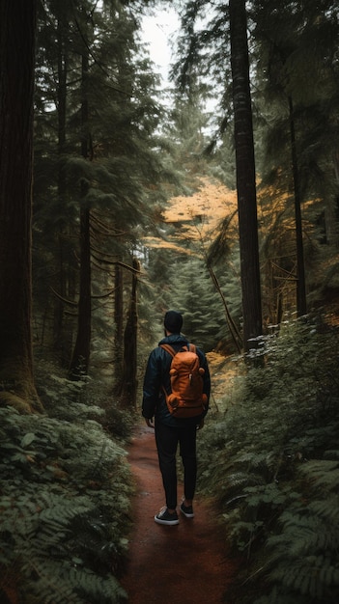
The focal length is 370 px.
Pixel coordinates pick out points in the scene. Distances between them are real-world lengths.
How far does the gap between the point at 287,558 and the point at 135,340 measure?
1128 cm

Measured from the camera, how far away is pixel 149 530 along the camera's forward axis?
3938 mm

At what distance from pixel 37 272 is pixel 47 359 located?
2.78 metres

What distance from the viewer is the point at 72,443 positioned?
451cm

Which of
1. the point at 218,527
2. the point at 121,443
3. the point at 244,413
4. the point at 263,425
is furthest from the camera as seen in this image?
the point at 121,443

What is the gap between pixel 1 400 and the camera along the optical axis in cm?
460

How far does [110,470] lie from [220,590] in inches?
95.0

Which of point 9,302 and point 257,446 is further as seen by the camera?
point 9,302

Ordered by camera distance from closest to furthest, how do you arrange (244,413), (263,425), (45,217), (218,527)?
(218,527)
(263,425)
(244,413)
(45,217)

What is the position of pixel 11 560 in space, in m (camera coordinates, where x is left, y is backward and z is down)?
(0.93, -2.17, 1.52)

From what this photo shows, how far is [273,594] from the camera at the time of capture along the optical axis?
208 centimetres

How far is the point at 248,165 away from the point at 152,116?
4792 mm

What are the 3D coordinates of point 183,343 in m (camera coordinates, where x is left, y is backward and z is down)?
(-0.16, -4.31, 0.49)

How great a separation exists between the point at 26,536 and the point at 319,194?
36.2 feet

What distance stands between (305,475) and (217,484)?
1717 millimetres

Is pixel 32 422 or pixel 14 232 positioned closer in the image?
pixel 32 422

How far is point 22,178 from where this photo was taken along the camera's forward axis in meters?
5.43

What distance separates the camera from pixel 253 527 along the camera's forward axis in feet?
10.00

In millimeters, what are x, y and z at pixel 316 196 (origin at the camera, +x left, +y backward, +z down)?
(-4579, -11500, -3299)

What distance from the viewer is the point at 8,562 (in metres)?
2.10

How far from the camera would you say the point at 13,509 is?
99.8 inches

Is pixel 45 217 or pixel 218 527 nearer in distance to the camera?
pixel 218 527

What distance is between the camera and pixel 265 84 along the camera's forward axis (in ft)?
34.9
